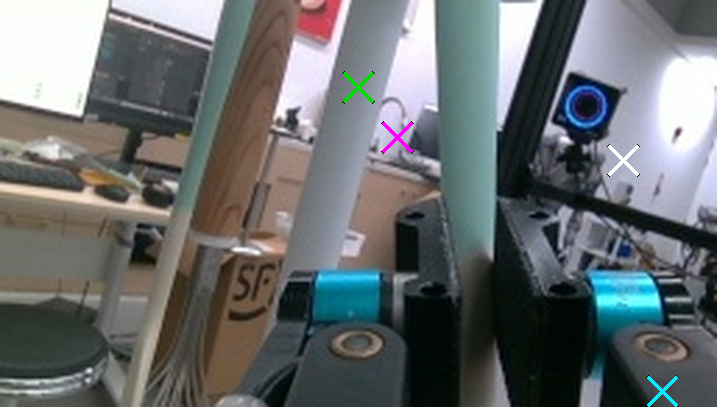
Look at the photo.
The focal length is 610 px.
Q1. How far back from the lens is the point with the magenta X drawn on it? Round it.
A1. The depth is 3.8 m.

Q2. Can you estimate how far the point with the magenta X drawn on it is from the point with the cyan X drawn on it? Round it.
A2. Best guess: 3.8 m.

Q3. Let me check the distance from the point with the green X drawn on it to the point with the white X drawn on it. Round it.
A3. Close to 6.3 m.

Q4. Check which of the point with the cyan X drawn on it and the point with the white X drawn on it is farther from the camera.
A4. The point with the white X drawn on it, by depth.

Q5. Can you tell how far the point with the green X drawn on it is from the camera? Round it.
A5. It's 0.2 m away.

